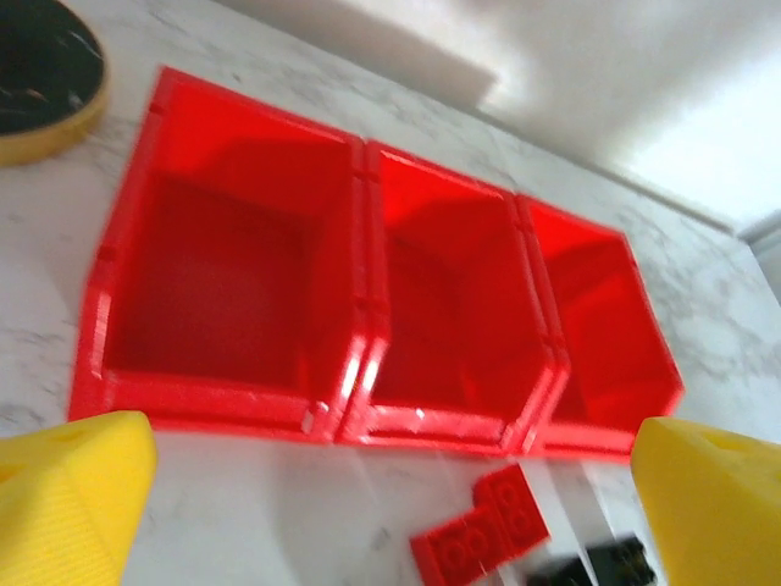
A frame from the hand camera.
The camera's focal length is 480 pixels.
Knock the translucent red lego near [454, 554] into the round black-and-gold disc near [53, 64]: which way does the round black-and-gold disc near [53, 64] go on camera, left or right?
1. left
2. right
1.
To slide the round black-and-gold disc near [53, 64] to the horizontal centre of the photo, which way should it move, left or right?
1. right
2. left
1.
